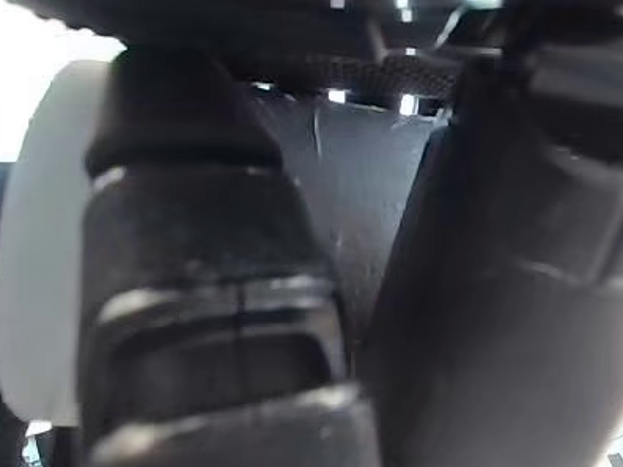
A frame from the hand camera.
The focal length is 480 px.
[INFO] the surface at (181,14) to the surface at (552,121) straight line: 0.04 meters
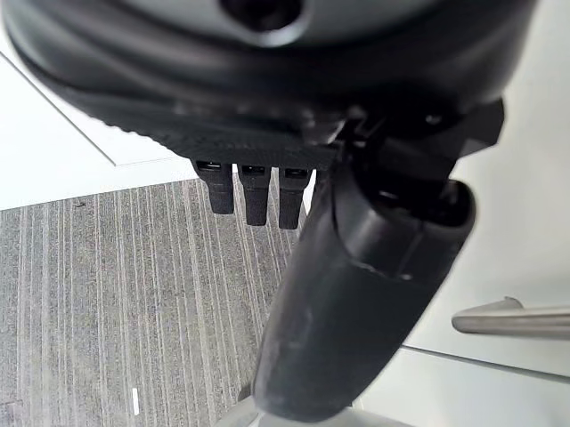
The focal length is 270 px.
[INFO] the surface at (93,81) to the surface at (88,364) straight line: 0.84 meters
